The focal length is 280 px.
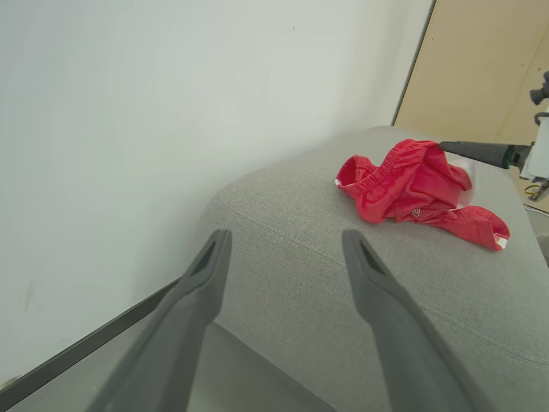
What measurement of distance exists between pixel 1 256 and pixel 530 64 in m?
2.201

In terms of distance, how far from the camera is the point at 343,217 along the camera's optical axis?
1.278 feet

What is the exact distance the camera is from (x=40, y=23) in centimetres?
29.5

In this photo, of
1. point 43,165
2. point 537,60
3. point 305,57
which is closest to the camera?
point 43,165

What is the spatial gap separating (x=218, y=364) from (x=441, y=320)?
0.414 metres

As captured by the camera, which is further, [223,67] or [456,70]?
[456,70]

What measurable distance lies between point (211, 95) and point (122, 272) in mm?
372

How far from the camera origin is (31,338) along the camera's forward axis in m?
0.435

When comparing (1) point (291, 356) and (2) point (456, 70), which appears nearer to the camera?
(1) point (291, 356)

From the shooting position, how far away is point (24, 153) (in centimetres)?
32.9

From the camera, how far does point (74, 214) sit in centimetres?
41.2

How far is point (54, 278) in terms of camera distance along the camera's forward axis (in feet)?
1.404

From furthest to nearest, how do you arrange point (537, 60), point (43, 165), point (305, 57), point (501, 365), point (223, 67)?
point (537, 60) > point (305, 57) > point (223, 67) > point (43, 165) > point (501, 365)

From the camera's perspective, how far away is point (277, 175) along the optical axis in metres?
0.475

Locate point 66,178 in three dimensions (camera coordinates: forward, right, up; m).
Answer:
(0.381, -0.275, 0.037)

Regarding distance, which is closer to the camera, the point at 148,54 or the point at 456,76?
the point at 148,54

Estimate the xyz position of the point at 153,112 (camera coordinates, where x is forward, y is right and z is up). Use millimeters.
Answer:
(444, -185, 144)

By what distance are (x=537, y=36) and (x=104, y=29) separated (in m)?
2.024

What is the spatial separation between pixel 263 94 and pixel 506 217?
549 mm

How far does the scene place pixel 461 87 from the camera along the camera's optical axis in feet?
5.225

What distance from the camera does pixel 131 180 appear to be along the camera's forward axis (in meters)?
0.467

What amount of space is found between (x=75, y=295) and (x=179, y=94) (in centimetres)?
37.8

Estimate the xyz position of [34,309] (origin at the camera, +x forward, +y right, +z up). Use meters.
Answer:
(0.421, -0.362, -0.157)
